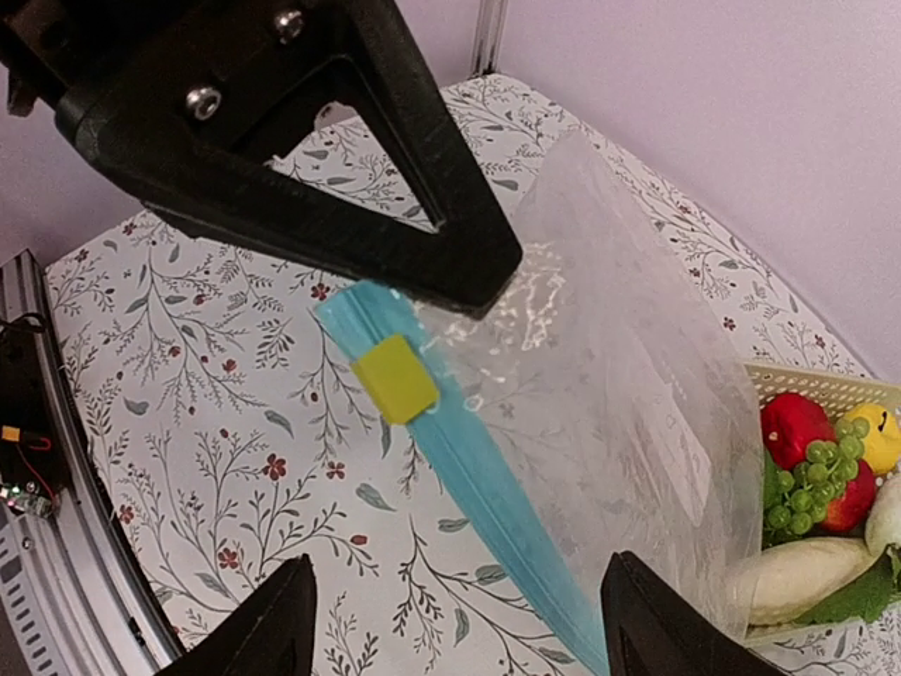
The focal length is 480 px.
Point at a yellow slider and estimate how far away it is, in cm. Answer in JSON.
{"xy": [394, 379], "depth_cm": 8.4}
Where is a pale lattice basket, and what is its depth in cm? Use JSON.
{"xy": [824, 380], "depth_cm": 33.2}
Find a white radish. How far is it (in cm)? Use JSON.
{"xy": [797, 580], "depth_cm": 24.9}
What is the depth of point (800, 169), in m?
0.438
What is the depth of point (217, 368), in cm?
36.7
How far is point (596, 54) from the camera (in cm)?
56.9
